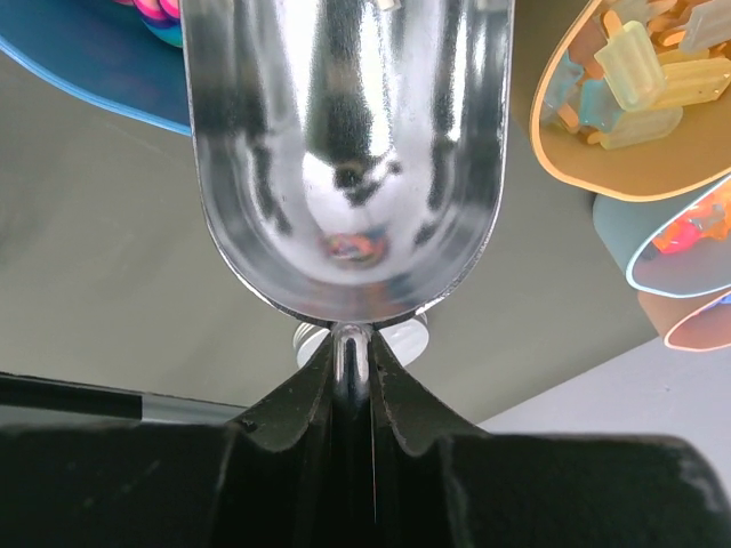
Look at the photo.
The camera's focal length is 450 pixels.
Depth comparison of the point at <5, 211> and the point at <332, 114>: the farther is the point at <5, 211>.
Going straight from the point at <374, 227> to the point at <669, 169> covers 135 millimetres.
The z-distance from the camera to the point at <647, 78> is 151 millimetres.
